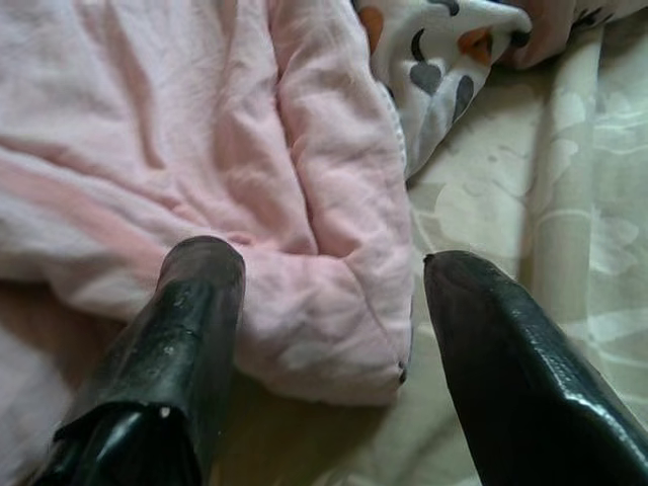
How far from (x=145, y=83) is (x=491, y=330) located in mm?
143

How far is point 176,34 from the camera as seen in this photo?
16.3 cm

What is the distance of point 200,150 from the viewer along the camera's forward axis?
142mm

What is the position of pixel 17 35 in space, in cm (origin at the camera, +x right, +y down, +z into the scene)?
(-10.0, -6.6, 13.4)

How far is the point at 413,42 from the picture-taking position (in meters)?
0.177

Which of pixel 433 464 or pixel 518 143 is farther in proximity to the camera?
pixel 518 143

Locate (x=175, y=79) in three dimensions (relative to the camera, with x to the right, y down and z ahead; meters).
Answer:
(-0.055, -0.060, 0.153)

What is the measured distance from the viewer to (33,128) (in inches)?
4.62

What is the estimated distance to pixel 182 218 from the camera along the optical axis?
0.387ft

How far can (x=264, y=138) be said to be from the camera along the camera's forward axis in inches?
5.76

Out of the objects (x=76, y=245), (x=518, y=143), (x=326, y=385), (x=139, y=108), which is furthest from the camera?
(x=518, y=143)

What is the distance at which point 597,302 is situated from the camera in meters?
0.178

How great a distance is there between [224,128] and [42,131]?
0.056 m

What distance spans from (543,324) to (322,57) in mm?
134

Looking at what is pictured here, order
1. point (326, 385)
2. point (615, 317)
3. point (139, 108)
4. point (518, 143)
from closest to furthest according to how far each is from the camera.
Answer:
point (326, 385), point (139, 108), point (615, 317), point (518, 143)

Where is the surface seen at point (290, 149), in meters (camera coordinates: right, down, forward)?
(-0.011, -0.032, 0.148)

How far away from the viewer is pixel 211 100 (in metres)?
0.153

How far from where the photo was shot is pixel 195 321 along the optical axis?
6.4 cm

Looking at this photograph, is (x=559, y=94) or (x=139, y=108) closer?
(x=139, y=108)

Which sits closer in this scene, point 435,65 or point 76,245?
point 76,245

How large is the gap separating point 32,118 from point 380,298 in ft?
0.387

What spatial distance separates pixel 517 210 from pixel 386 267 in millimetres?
93

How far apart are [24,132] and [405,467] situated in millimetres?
165
